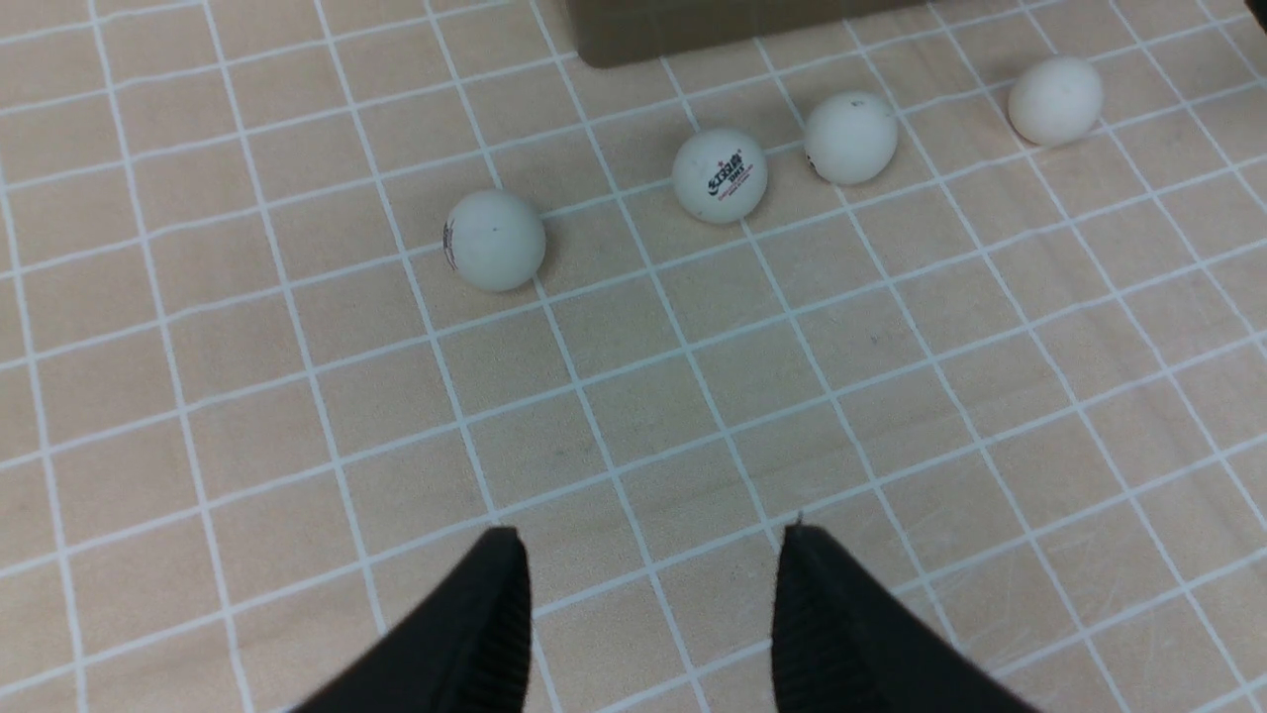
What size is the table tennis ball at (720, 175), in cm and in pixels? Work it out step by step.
Real span ~ 3.8 cm
Endpoints: (720, 129), (720, 224)
Span in pixels = 224 - 129 = 95 px
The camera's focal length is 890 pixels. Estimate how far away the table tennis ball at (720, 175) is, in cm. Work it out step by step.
Depth = focal length * real span / span in pixels = 890 * 3.8 / 95 = 35.6 cm
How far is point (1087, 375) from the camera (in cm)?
37.9
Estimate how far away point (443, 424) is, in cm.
34.6
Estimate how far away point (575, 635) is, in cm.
32.0
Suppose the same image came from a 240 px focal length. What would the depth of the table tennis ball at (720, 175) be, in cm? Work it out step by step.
Depth = focal length * real span / span in pixels = 240 * 3.8 / 95 = 9.6 cm
